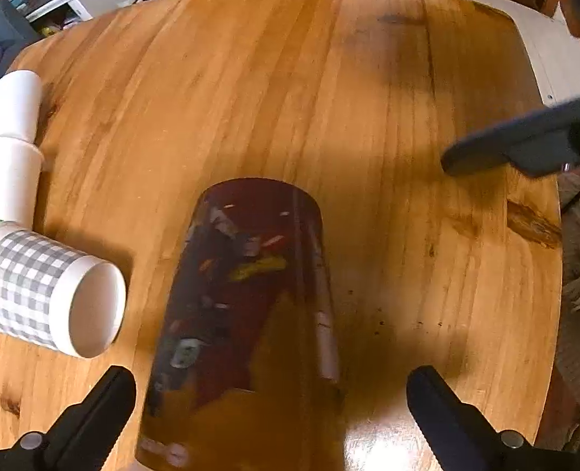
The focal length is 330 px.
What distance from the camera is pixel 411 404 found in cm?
9.8

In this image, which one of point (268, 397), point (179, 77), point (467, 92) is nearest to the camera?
point (268, 397)

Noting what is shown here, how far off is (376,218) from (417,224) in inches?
0.85

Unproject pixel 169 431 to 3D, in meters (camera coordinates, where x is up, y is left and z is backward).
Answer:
(-0.050, 0.031, -0.071)

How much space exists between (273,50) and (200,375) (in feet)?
0.709

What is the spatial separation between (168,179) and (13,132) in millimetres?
162

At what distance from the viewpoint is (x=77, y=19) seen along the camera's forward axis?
117.1 cm

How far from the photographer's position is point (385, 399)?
134 mm

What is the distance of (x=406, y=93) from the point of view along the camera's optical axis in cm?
18.4

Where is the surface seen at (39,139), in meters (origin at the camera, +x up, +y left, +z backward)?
(0.097, 0.226, -0.233)

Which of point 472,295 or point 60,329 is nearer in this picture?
point 60,329

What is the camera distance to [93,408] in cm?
6.7

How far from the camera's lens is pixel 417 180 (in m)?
0.165

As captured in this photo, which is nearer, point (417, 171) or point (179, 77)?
point (417, 171)

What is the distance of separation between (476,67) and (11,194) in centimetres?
32.8

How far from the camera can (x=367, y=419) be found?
0.434 ft

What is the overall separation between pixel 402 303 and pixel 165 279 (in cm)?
12.1

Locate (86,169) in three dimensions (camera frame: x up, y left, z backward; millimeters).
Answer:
(52, 145, -206)

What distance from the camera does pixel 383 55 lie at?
0.197 m

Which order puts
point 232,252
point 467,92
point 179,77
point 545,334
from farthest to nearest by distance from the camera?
point 179,77, point 467,92, point 545,334, point 232,252

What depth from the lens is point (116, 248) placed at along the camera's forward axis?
180mm

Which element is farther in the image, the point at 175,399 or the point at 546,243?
the point at 546,243

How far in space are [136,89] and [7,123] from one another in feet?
0.390
